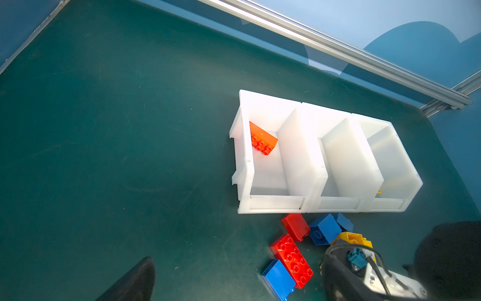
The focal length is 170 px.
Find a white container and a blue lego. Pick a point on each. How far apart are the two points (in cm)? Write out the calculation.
White container: at (401, 185), depth ≈ 34.3 cm
Blue lego: at (279, 281), depth ≈ 23.4 cm
Offset in the image plane ≈ 29.9 cm
Depth offset = 34.3 − 23.4 = 10.9 cm
Distance = √(offset in the image plane² + depth offset²) = √(29.9² + 10.9²) = 31.8 cm
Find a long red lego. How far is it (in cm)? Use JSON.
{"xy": [284, 249], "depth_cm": 24.9}
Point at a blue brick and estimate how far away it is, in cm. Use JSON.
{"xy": [344, 223], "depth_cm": 28.6}
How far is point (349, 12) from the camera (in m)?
0.44
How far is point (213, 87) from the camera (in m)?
0.36
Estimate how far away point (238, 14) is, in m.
0.41
